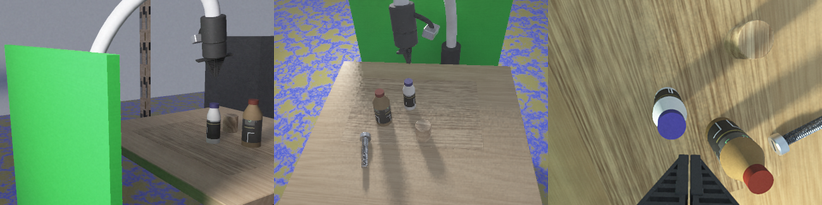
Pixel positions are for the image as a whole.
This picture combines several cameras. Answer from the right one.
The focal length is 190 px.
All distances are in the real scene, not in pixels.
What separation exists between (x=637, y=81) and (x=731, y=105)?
16.6cm

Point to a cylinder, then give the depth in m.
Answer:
[749, 40], 0.252 m

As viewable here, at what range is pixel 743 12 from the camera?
29.7 centimetres

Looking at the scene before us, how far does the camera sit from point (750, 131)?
0.35m

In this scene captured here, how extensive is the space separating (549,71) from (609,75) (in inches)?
3.40

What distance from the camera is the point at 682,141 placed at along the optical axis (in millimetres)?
337

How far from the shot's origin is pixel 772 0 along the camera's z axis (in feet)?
0.98

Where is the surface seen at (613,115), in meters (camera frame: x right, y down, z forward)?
(-0.116, 0.022, 0.310)

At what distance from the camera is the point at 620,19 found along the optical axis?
0.28 metres

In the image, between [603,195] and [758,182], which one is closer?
[758,182]

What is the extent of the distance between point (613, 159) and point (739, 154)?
0.22 meters

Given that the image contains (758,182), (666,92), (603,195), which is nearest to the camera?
(758,182)

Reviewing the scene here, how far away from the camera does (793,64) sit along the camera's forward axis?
1.080 feet

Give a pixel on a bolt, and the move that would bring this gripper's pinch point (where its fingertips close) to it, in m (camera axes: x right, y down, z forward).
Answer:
(793, 136), offset (0.189, 0.024, 0.220)

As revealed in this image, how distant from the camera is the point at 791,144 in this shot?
1.211 ft

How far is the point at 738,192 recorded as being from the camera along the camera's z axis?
38.0 centimetres

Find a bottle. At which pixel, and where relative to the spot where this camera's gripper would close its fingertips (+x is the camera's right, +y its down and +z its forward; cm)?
[670,114], offset (-1.7, -2.4, 7.8)

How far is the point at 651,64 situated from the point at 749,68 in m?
0.16

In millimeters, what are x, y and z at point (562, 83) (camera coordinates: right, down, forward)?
(-187, -29, 288)
